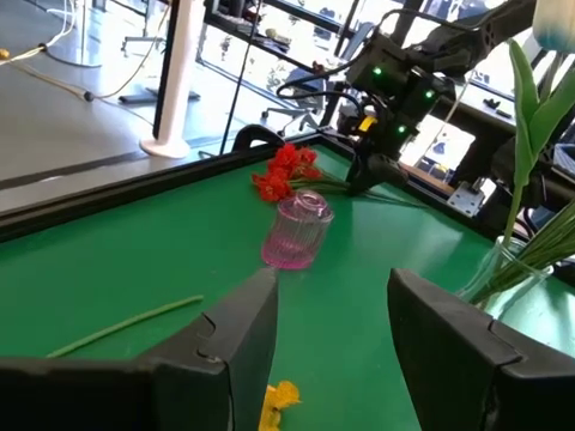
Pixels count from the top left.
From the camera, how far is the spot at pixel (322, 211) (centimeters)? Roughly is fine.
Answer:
40 centimeters from the camera.
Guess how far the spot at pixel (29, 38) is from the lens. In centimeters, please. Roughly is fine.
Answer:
The spot at pixel (29, 38) sits about 303 centimeters away.
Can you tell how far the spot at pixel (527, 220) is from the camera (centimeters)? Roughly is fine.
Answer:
The camera is 61 centimeters from the spot at pixel (527, 220).
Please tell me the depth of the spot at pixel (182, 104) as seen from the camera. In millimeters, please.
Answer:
Roughly 2206 millimeters from the viewpoint.
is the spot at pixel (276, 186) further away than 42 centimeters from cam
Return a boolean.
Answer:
True
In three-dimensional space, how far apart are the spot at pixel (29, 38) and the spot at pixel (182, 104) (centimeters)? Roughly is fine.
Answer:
Estimated: 181 centimeters.
